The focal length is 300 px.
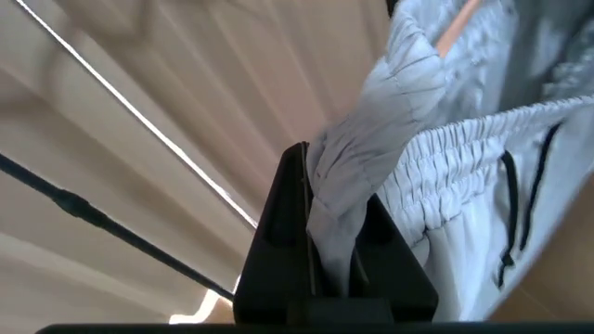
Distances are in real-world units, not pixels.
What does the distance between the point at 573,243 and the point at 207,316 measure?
1.317 meters

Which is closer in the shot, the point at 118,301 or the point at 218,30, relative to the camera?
the point at 218,30

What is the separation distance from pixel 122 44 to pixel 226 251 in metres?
0.734

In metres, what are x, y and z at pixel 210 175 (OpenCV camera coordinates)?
(-0.243, 0.022, 0.871)

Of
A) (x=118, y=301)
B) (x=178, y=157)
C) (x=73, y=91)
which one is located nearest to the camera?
(x=73, y=91)

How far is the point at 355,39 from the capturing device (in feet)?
2.645

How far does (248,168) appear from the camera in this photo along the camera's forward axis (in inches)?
35.44

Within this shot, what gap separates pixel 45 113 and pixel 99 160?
144 millimetres

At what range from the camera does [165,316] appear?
1.152m

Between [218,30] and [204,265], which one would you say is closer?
[218,30]

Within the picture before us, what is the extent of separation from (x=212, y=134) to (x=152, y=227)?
1.132ft

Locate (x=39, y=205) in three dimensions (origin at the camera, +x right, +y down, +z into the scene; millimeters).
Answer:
(-609, 89, 713)

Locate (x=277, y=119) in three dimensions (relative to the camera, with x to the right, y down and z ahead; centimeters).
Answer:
(-4.6, -13.8, 85.0)

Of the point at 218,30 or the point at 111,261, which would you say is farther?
the point at 111,261

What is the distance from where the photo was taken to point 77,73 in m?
0.604

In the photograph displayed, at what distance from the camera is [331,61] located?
32.39 inches

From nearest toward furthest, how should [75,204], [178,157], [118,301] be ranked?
[75,204] → [178,157] → [118,301]

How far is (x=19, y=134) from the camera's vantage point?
62.5 cm

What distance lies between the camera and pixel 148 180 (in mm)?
793

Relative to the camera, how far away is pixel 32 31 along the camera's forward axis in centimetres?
53.7

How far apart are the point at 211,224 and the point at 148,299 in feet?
1.263

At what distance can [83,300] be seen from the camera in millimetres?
938

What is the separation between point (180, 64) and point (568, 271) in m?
1.199
